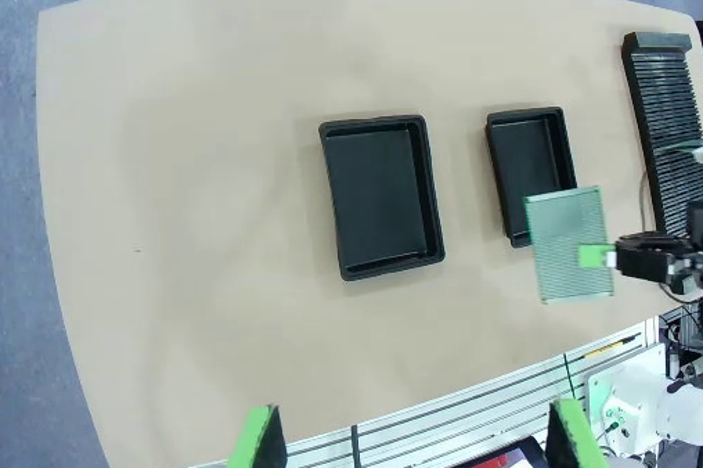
> What would the board measure tip to tip?
A. 160mm B. 315mm C. 114mm D. 225mm
C
> Depth estimate for the board, please.
A. 514mm B. 167mm C. 293mm D. 95mm
A
> For a two-finger grasp, how wide is the board?
A. 731mm B. 169mm C. 81mm D. 352mm
C
